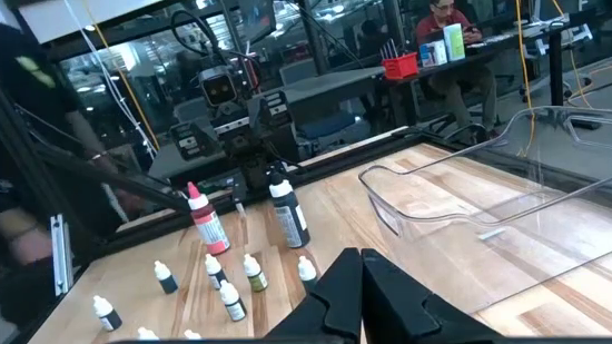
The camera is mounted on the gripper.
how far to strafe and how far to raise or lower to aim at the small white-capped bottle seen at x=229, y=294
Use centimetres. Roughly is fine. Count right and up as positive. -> [-12, -18]
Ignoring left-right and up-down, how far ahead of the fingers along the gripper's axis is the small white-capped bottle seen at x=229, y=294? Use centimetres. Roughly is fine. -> 23
